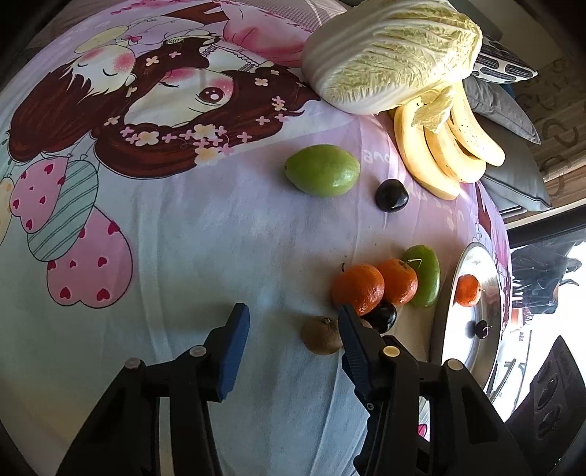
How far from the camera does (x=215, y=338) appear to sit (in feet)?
0.270

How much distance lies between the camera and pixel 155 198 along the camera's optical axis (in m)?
0.115

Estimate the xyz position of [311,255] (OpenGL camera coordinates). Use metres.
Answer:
(0.013, -0.003, -0.151)

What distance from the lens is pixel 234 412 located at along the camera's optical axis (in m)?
0.109

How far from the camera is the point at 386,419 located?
0.045 m

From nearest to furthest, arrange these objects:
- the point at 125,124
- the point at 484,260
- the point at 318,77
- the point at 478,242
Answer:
the point at 125,124
the point at 318,77
the point at 478,242
the point at 484,260

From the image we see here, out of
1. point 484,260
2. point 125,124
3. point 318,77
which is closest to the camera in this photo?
point 125,124

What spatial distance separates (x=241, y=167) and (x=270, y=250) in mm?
60

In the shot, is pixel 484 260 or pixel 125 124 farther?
pixel 484 260

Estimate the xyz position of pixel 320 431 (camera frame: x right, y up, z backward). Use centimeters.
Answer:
(2.1, -13.4, -12.6)

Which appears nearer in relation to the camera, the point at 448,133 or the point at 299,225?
the point at 299,225

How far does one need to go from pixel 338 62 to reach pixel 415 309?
23.2 cm

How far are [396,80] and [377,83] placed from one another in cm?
1.7

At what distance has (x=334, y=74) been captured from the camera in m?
0.147

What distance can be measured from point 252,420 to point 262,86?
0.855ft

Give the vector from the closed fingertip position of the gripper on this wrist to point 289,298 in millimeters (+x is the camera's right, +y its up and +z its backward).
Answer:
(-2, 6, -8)

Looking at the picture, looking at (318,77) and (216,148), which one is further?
(318,77)

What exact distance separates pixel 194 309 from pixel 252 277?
0.040 metres

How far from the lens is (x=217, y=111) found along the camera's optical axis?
0.141 m

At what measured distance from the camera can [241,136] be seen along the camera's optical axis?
0.145 m

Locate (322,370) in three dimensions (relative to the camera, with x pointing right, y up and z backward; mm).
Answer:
(21, -81, -138)

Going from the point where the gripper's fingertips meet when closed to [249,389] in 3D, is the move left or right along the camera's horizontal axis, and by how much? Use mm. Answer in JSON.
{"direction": "left", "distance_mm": 25}

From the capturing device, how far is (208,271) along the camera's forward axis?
0.399 feet

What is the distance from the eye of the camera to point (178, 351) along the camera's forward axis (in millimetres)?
105

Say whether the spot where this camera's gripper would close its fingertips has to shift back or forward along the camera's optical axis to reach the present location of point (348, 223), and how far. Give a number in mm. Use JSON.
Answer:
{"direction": "forward", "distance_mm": 38}

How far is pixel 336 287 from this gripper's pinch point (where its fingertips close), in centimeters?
3.2

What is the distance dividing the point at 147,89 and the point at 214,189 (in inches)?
4.64
